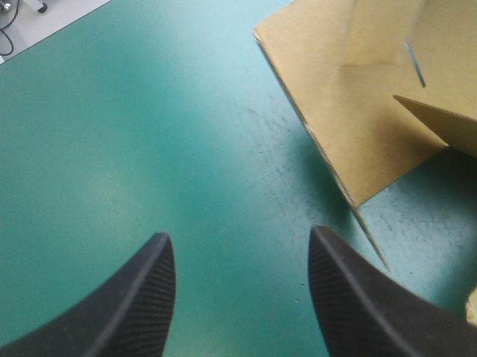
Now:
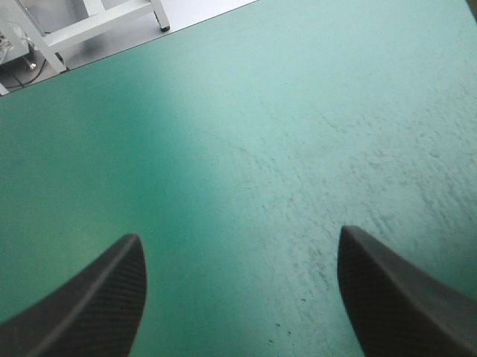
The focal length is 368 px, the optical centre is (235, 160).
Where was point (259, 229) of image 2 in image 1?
[276, 194]
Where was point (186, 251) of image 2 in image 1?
[207, 220]
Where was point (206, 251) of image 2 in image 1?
[227, 220]
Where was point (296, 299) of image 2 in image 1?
hidden
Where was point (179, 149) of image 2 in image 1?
[185, 115]
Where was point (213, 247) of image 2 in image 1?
[233, 215]
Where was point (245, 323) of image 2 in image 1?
[271, 285]
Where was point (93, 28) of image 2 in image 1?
out of view
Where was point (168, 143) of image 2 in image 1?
[174, 108]
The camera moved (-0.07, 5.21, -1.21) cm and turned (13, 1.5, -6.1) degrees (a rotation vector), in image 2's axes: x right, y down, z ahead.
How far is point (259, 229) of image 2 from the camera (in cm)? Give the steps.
In image 1: (276, 194)
Lens distortion: small
Corrected for the turn = (276, 194) rotated by (-13, -1.5, 6.1) degrees = (259, 285)
Parallax in y = 285 - 229 = 56 px
Pixels from centre = 285 - 160 = 125 px
Depth = (focal length * move down - pixels from centre * move ahead) / parallax = (368 * 5.21 - 125 * (-1.21)) / 56 = (1917.28 - (-151.25)) / 56 = 2068.53 / 56 = 36.9 cm
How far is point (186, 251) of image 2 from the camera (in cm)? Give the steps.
In image 1: (207, 220)
Lens distortion: small
Corrected for the turn = (207, 220) rotated by (-13, -1.5, 6.1) degrees = (184, 307)
Parallax in y = 307 - 251 = 56 px
Pixels from centre = 307 - 160 = 147 px
Depth = (focal length * move down - pixels from centre * move ahead) / parallax = (368 * 5.21 - 147 * (-1.21)) / 56 = (1917.28 - (-177.87)) / 56 = 2095.15 / 56 = 37.4 cm
